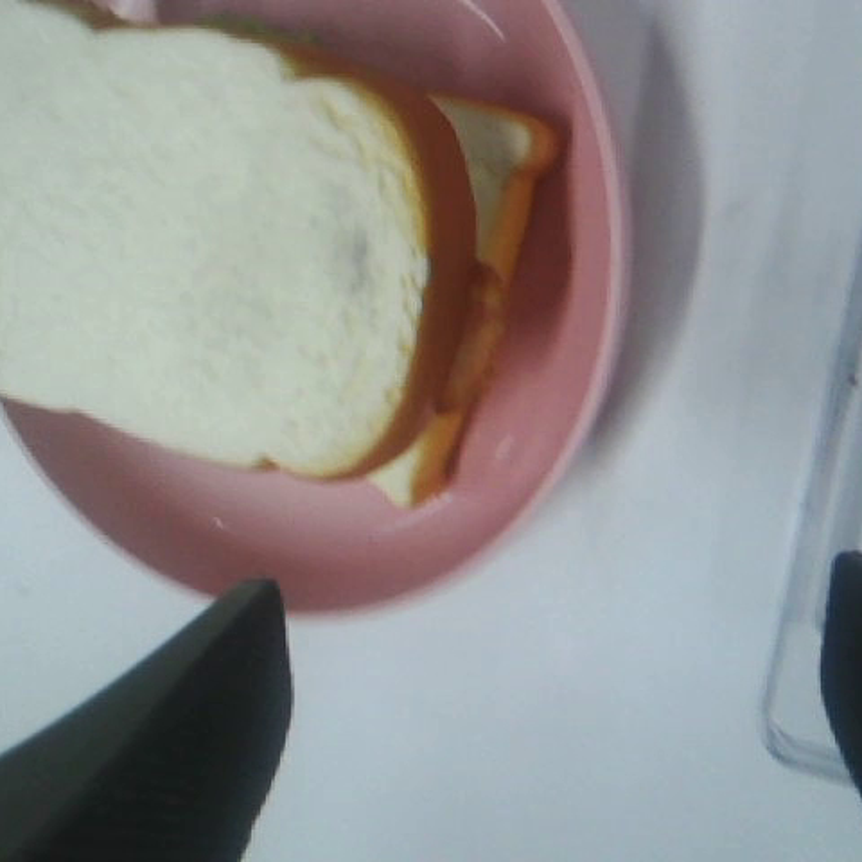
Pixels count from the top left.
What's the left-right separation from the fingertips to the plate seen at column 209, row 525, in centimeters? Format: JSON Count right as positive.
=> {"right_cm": -9.9}
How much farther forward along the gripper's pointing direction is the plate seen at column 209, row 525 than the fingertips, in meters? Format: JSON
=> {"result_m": 0.147}
